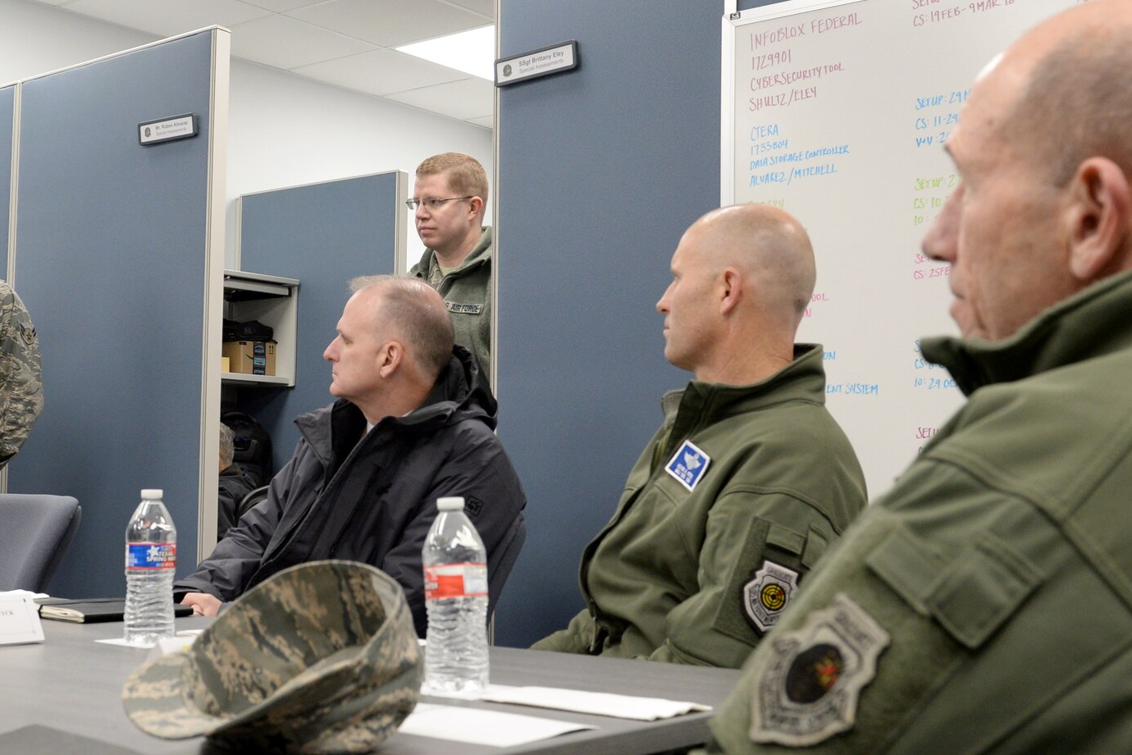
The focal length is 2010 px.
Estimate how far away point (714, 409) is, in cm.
265.2
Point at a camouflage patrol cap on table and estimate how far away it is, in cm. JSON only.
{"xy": [292, 669], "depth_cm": 167.4}
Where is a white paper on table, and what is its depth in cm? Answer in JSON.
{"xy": [582, 702], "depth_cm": 189.7}
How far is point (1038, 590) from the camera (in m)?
1.246
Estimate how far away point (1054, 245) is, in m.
1.475
